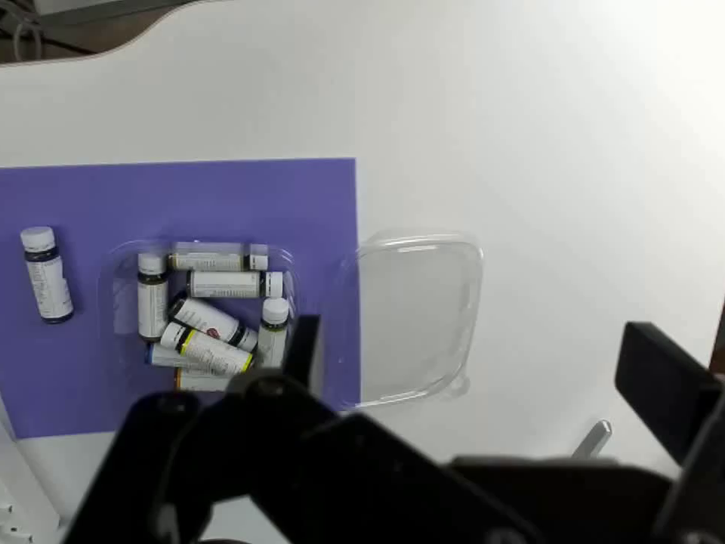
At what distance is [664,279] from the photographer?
559 millimetres

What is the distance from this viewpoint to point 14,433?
533 mm

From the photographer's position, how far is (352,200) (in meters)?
0.475

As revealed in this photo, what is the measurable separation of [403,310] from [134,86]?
0.296 meters

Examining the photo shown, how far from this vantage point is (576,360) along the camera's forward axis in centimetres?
59.1

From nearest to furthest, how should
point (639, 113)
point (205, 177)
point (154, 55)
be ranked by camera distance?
point (154, 55) < point (205, 177) < point (639, 113)

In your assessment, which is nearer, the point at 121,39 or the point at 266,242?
the point at 121,39

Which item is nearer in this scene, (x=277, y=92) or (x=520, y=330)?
(x=277, y=92)

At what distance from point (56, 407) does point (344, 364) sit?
27.4 centimetres

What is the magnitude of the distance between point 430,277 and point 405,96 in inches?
6.58

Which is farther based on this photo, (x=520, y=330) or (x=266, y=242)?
(x=520, y=330)

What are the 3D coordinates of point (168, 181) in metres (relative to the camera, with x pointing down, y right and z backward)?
(-0.072, -0.155, -0.445)

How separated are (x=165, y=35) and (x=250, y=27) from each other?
6.1 centimetres

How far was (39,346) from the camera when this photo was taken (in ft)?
1.623

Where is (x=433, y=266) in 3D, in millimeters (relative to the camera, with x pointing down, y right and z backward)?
(-5, 66, -514)

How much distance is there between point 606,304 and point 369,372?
0.824ft

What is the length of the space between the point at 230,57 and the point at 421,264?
23.6 centimetres

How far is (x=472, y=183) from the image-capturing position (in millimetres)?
484

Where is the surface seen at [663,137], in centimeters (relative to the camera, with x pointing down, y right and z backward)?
(-11.9, 26.8, -49.0)

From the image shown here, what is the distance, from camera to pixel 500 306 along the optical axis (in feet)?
1.789

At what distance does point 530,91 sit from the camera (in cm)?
45.4

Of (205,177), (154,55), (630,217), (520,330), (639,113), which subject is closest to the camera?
(154,55)

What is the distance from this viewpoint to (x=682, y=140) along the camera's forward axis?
0.493 metres
